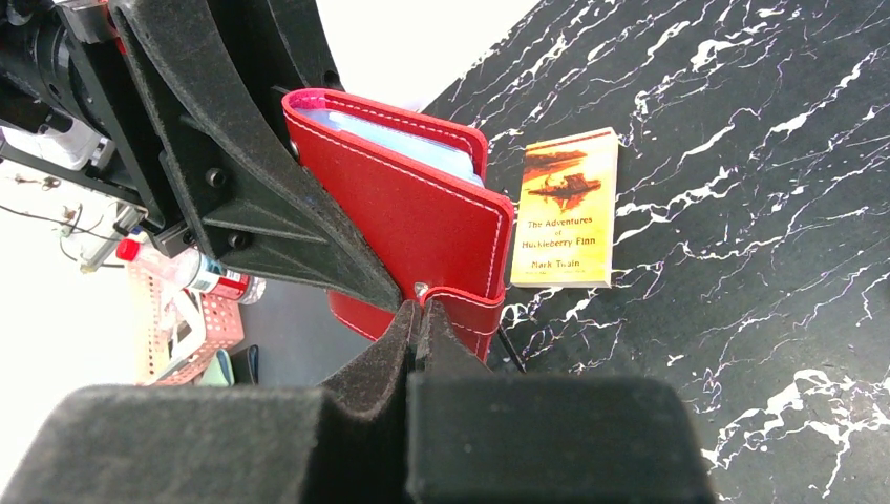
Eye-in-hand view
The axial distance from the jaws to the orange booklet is 28.9 cm.
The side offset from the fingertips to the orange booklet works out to 14.6 cm to the right.
